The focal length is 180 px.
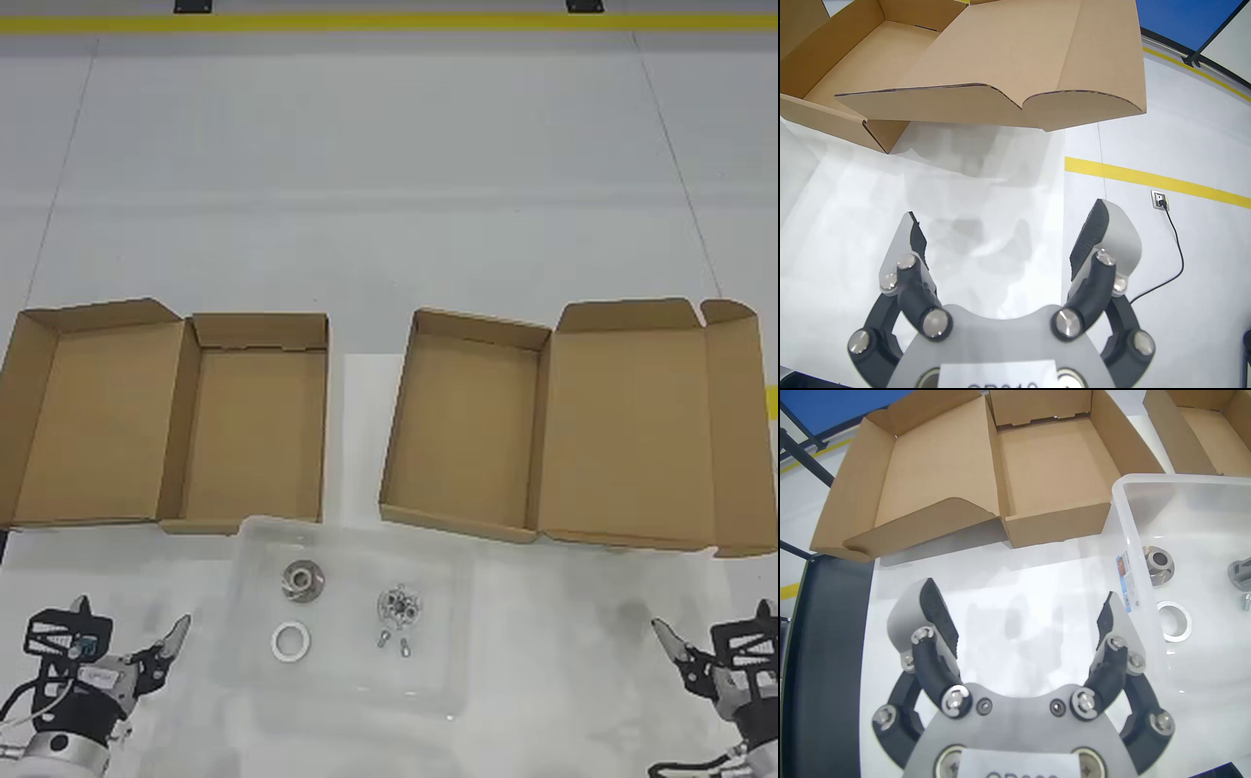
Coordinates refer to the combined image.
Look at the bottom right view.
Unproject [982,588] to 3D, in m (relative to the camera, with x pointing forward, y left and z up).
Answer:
(0.260, 0.044, -0.006)

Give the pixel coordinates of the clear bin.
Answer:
(1129, 530)

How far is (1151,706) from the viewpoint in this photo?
6.8 centimetres

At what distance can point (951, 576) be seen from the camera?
273 mm

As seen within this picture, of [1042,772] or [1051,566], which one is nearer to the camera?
[1042,772]

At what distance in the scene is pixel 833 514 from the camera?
8.87 inches

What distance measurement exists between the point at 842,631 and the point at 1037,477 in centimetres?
60.2

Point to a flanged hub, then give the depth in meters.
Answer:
(1158,565), 0.224 meters

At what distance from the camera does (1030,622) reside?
0.236m

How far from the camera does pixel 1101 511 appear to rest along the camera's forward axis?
0.217m

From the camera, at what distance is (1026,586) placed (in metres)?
0.252

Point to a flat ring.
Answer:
[1176, 621]

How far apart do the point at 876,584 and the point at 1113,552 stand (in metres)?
0.356

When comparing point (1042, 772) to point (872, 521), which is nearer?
point (1042, 772)

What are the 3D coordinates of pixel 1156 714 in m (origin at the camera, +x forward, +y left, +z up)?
(0.064, -0.057, -0.052)

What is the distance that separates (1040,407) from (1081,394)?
0.278ft

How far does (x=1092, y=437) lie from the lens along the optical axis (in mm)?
335

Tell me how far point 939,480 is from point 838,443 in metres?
2.208

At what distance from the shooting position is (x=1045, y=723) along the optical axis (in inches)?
2.21

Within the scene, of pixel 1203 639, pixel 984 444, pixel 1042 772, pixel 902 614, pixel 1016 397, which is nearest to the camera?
pixel 1042 772
